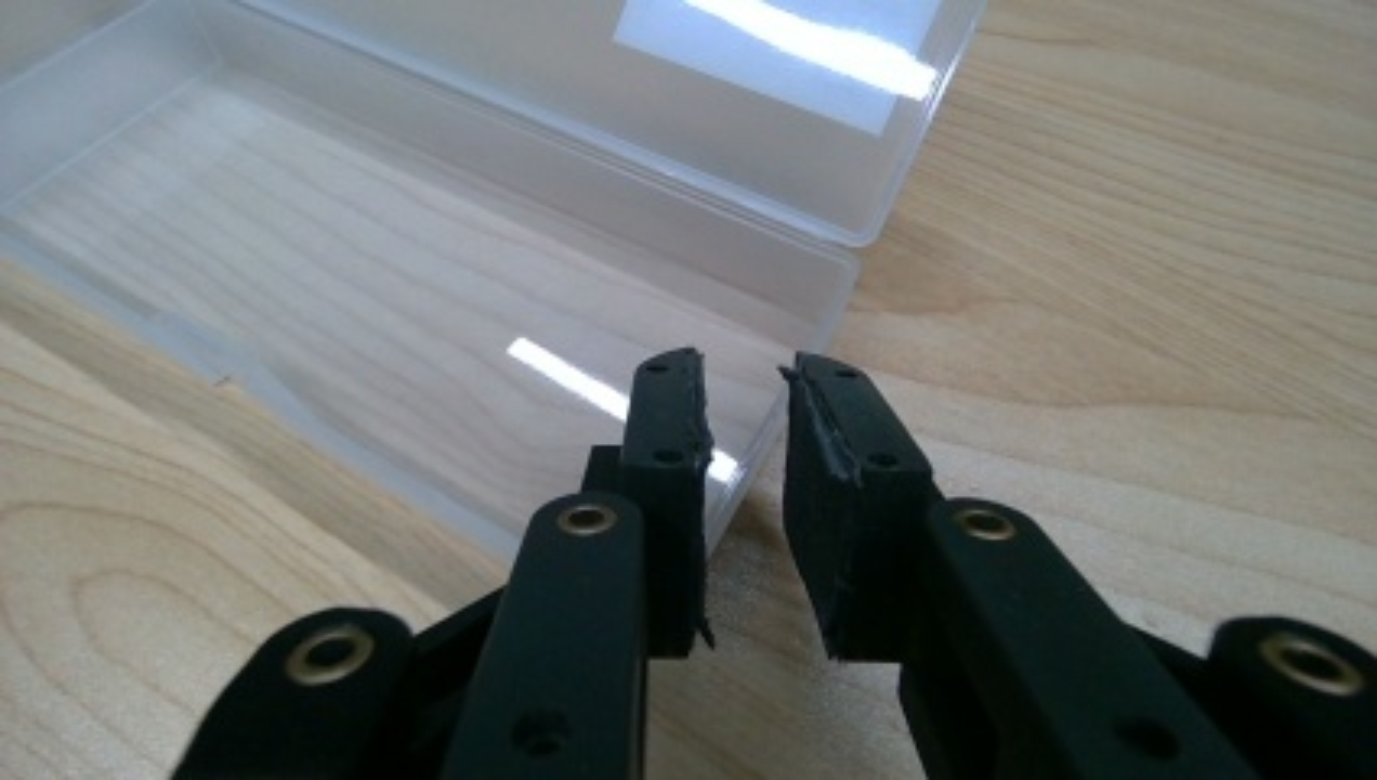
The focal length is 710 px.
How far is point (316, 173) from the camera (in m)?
0.16
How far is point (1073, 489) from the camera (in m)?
0.12
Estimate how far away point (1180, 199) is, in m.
0.16
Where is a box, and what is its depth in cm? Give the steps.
Location: (417, 203)
Opposite edges: (47, 277), (852, 277)
Apparent size = 852 − 47 = 805 px
Actual size ≈ 16.0 cm
Depth = focal length × actual size ÷ apparent size = 710 × 16.0 ÷ 805 = 14.1 cm
